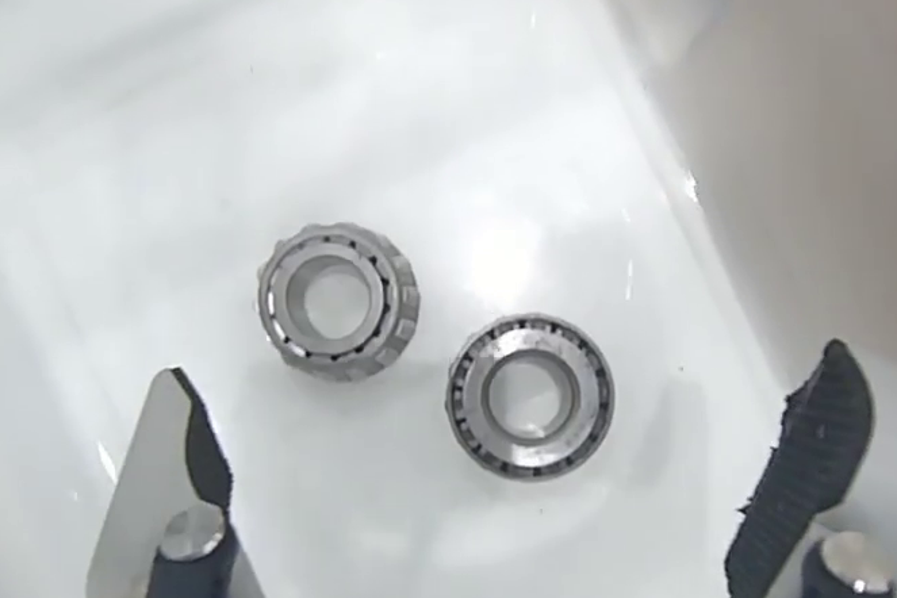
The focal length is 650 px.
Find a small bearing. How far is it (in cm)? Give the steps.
Pixel: (337, 296)
Endpoints: (259, 301), (420, 301)
Apparent size = 420 − 259 = 161 px
Physical size ≈ 3.7 cm
Distance = focal length × physical size / apparent size = 650 × 3.7 / 161 = 14.9 cm
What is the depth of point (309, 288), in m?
0.155
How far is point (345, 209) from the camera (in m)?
0.163
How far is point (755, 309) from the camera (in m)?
0.161
